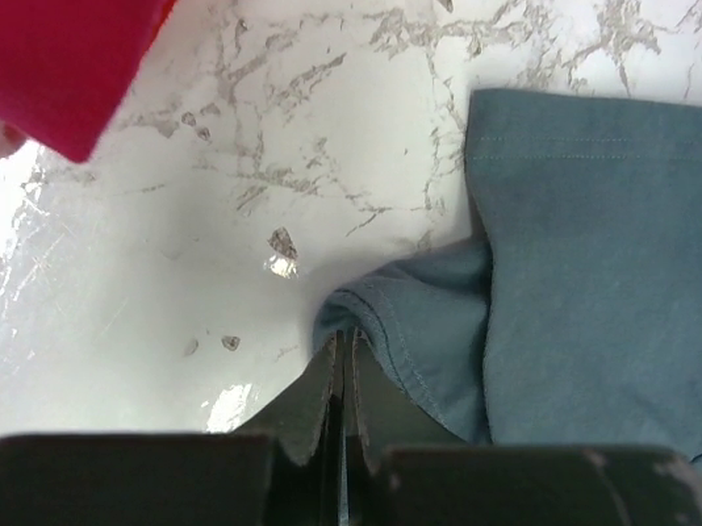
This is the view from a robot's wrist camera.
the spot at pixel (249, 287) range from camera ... 0.153 m
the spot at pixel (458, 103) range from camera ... 0.168 m
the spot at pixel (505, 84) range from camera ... 0.174 m
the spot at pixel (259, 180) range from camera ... 0.148 m
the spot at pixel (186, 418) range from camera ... 0.153 m
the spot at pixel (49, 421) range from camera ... 0.138 m
